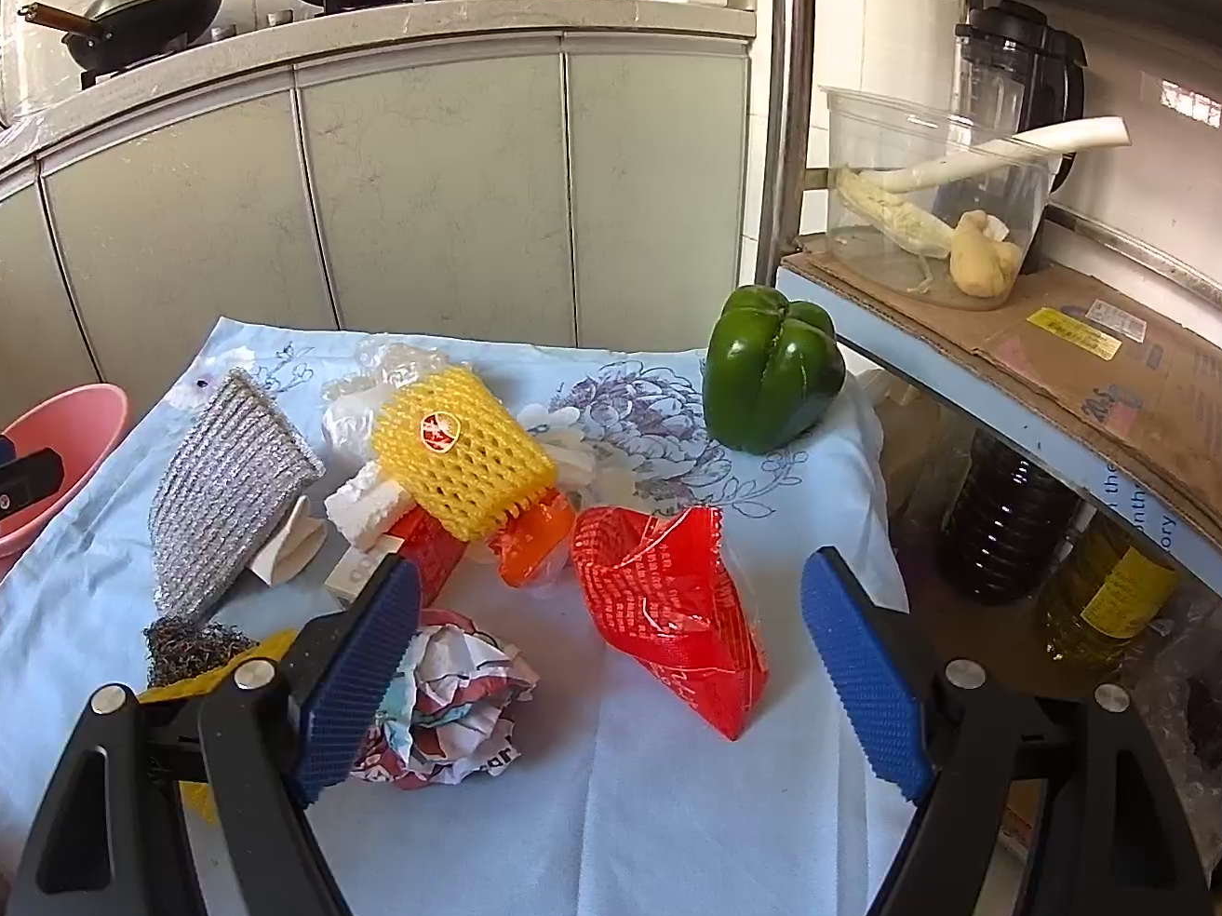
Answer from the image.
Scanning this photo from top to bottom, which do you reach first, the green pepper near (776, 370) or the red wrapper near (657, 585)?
the green pepper
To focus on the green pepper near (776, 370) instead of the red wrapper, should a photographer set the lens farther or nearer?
farther
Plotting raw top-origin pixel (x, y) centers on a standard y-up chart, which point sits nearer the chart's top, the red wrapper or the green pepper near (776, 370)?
the red wrapper
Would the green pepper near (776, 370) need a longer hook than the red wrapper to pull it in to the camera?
yes
